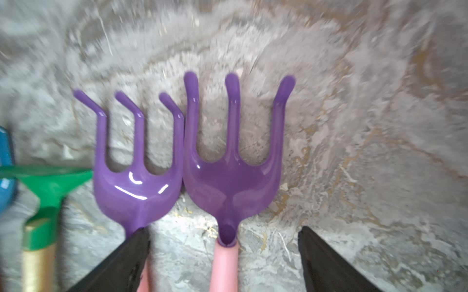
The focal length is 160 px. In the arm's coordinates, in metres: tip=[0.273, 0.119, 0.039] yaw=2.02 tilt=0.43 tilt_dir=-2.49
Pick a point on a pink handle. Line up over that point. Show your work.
Pink handle: at (223, 260)
Going straight down, the gripper lands at: (228, 217)
Offset right in the image: about -0.003 m
Offset up in the image: about -0.025 m
Image right, in the arm's axes = (cos(yaw), sin(yaw)) = (cos(2.02), sin(2.02)) = (-0.434, 0.901)
Image up, in the arm's axes = (-sin(yaw), cos(yaw)) = (-0.901, -0.434)
Move = offset right * image right + offset up * image up = -0.003 * (-0.434, 0.901) + (-0.025) * (-0.901, -0.434) = (0.024, 0.008) m
New position = tip + move = (0.273, 0.119) + (0.024, 0.008) = (0.297, 0.127) m
Length of the move = sqrt(0.024^2 + 0.008^2) = 0.025 m
Lined up already (within 0.02 m)? 0.025 >= 0.02, so no
